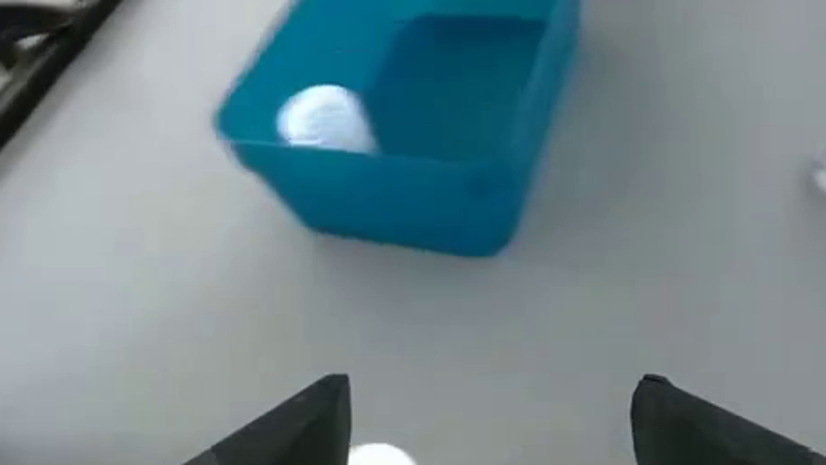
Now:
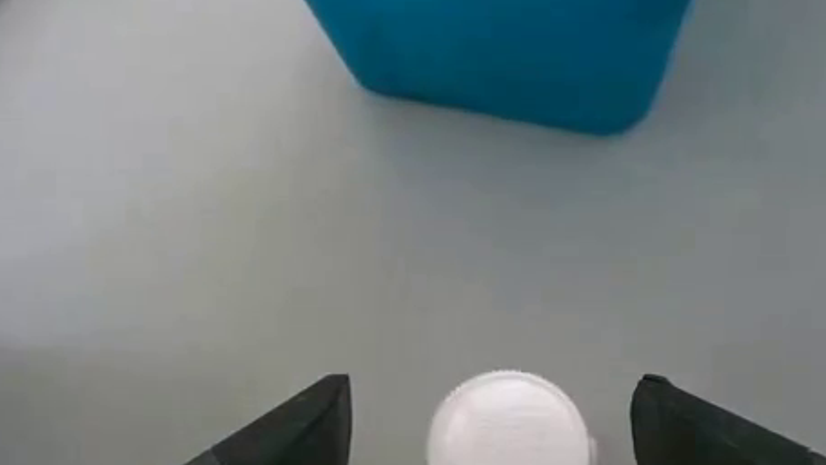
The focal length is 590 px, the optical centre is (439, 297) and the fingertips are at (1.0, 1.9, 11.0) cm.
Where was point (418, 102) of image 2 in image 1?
[349, 237]
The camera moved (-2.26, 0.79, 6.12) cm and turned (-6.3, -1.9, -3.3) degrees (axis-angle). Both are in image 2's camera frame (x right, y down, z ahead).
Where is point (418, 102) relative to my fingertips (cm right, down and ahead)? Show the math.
Same point in image 1: (349, 237)
Lens distortion: small
Corrected for the turn = (349, 237) rotated by (6.3, 1.9, 3.3) degrees = (373, 166)
Parallax in y = 166 - 102 = 64 px
Pixels from centre = 166 - 297 = -131 px
Depth = (focal length × move down - pixels from centre × move ahead) / parallax = (590 × 0.79 - (-131) × 6.12) / 64 = (466.1 - (-801.72)) / 64 = 1267.82 / 64 = 19.8 cm
Right of the camera = (x - centre x) × depth / focal length = (418 - 439) × 19.8 / 590 = -0.7 cm
Down from the camera = (y - centre y) × depth / focal length = (102 - 297) × 19.8 / 590 = -6.5 cm
From the fingertips = (right, down, depth) - fingertips = (-0.7, -6.5, 19.8) - (1.0, 1.9, 11.0) = (-1.7, -8.4, 8.8) cm
Would closing now pinch that exact spot? no
